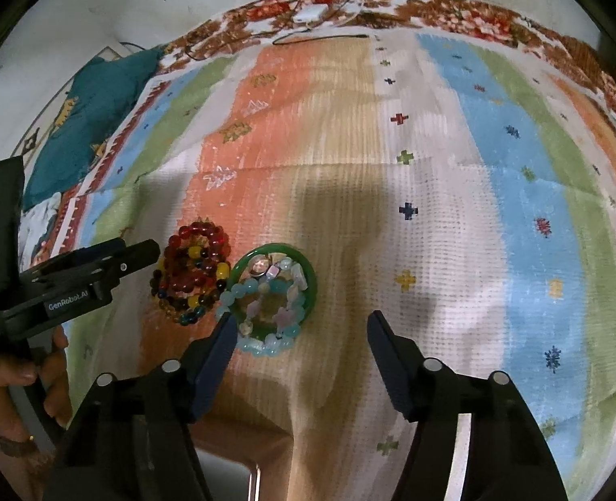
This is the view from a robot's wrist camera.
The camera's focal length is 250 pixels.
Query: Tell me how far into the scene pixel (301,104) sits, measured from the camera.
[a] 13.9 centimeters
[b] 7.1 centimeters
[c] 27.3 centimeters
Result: [c]
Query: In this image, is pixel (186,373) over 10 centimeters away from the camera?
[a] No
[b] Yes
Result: [a]
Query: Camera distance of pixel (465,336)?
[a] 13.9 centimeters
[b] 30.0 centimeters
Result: [a]
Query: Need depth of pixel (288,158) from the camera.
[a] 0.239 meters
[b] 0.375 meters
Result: [a]
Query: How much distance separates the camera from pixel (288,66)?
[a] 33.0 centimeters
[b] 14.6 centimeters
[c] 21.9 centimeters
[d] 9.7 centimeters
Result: [a]
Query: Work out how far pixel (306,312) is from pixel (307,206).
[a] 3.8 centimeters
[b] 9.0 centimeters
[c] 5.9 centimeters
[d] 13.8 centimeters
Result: [b]
